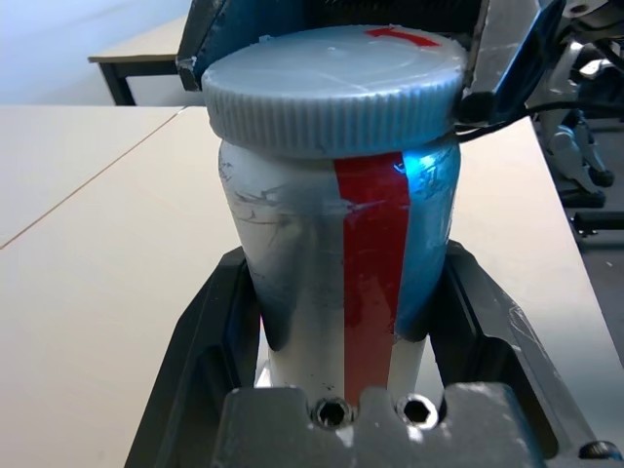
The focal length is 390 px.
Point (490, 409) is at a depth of 6.6 centimeters.
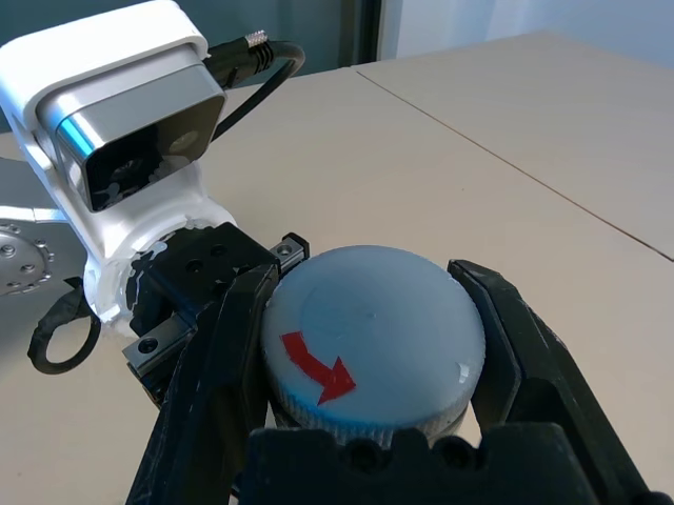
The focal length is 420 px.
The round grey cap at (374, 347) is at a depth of 8.9 centimeters.
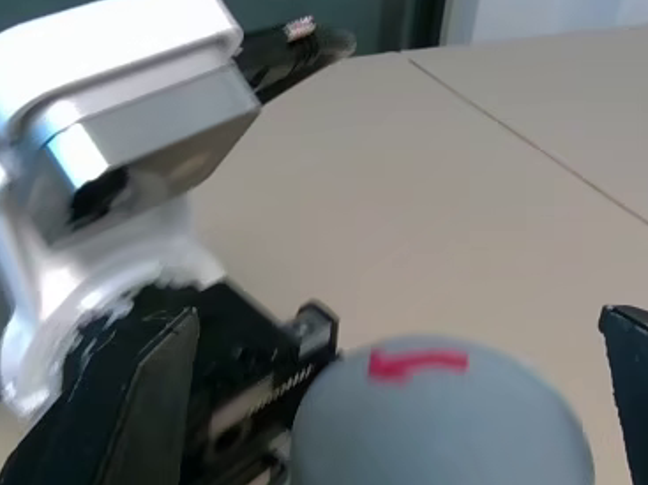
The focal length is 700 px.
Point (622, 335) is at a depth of 11.6 centimeters.
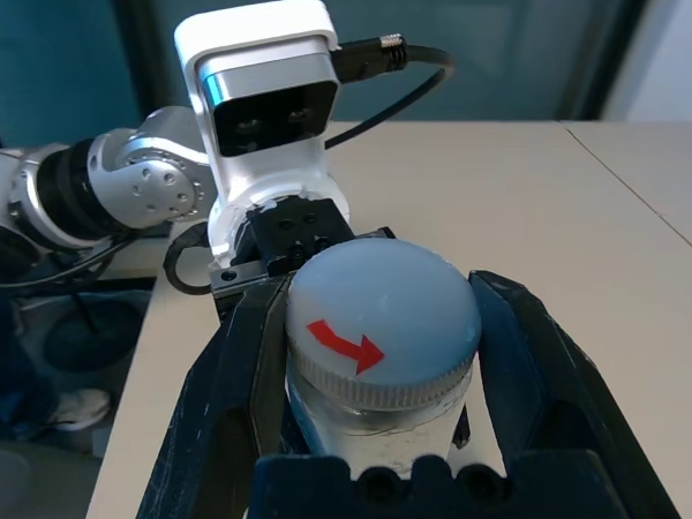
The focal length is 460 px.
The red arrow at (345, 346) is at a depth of 10.8 centimeters.
